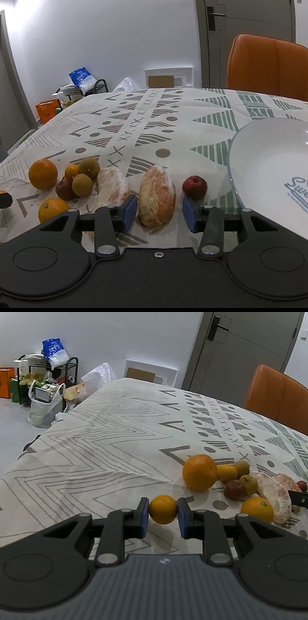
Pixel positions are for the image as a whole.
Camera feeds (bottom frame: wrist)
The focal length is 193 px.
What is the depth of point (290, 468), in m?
0.314
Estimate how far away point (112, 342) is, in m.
1.430
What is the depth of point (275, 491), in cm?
22.9
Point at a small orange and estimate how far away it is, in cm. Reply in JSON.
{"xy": [163, 509], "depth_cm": 13.5}
